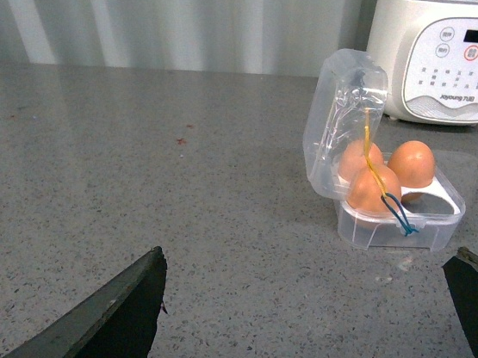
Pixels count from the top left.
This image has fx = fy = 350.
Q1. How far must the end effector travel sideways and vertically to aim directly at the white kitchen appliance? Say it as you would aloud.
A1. right twenty-one centimetres, then up two centimetres

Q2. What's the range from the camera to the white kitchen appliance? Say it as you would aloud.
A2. forty-two centimetres

